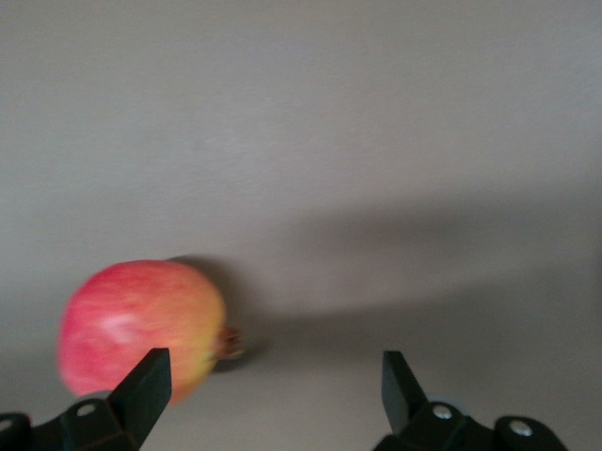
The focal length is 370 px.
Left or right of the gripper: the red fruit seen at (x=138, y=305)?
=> Left.
